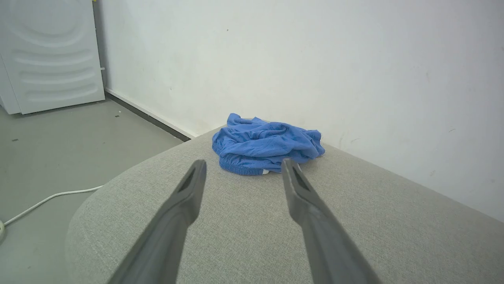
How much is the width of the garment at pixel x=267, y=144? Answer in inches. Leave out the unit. 3.8
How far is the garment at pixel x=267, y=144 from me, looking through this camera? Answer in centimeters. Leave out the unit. 32.6
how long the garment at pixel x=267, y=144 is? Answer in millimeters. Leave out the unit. 197
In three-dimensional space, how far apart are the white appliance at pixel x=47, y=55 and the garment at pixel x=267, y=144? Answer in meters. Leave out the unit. 1.409
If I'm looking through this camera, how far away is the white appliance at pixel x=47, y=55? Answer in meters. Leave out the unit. 1.006
